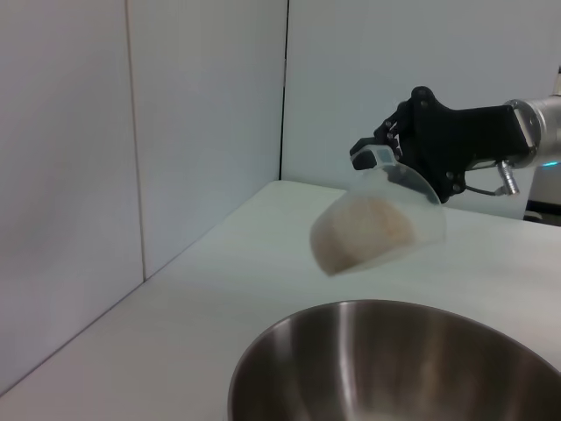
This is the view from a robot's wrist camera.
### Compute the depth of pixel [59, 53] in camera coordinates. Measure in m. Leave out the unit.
0.421

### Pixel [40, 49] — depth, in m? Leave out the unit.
0.404

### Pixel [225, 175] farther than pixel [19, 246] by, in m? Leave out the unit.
0.315

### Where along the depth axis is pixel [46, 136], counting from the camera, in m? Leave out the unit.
0.425

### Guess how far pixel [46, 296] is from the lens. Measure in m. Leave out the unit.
0.462

